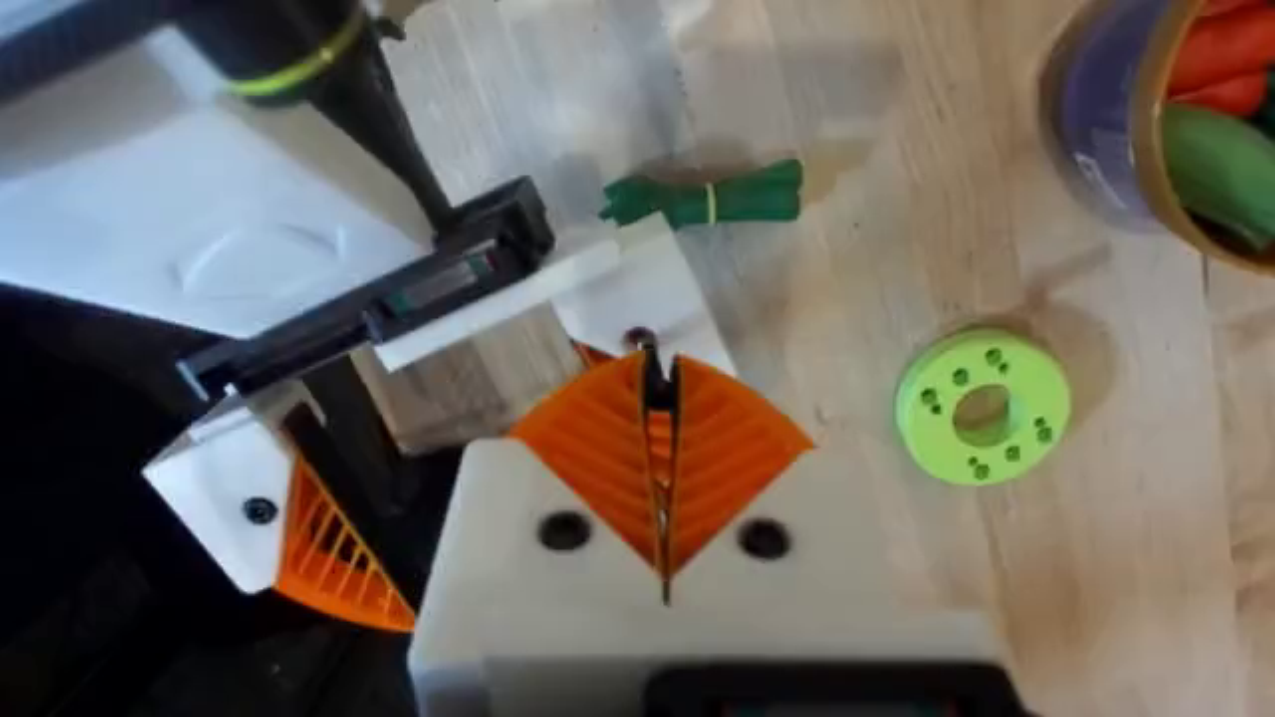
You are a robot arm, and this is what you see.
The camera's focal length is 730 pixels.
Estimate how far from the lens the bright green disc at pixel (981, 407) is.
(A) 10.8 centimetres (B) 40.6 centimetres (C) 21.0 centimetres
B
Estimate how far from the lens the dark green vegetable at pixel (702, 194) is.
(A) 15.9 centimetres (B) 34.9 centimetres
B
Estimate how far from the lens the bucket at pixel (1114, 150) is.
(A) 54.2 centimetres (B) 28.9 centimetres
B
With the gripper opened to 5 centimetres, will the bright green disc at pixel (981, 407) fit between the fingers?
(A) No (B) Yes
A
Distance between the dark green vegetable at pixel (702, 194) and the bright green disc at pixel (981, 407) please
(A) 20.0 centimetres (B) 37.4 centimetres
A
